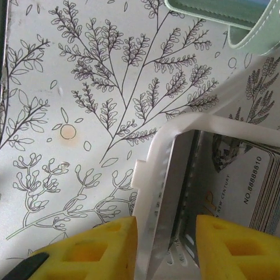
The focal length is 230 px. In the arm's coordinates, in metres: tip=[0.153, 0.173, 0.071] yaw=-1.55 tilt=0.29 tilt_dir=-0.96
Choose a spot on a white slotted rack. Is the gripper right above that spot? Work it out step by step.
White slotted rack: at (161, 153)
Spot straight below the gripper: (157, 203)
Error right in the picture ≈ 0.003 m
Error up in the picture ≈ 0.026 m
Picture right, in the arm's axes = (cos(yaw), sin(yaw)) = (cos(-1.55), sin(-1.55)) = (0.021, -1.000)
Picture up, in the arm's axes = (-sin(yaw), cos(yaw)) = (1.000, 0.021)
Move = error right × picture right + error up × picture up = 0.003 × (0.021, -1.000) + 0.026 × (1.000, 0.021) = (0.026, -0.002) m
Target = tip + move = (0.153, 0.173) + (0.026, -0.002) = (0.179, 0.171) m
Distance to move = √(0.026² + (-0.002)²) = 0.026 m
Lined up (within 0.02 m)? 0.026 ≥ 0.02, so no
